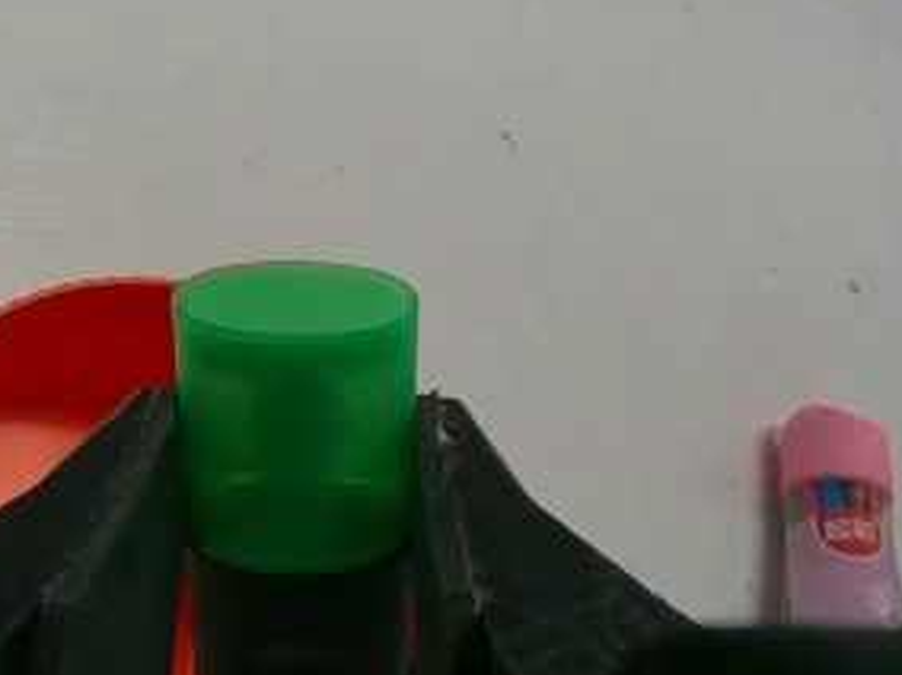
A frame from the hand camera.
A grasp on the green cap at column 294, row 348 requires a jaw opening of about 2.4 cm.
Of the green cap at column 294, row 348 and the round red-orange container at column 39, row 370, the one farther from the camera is the round red-orange container.
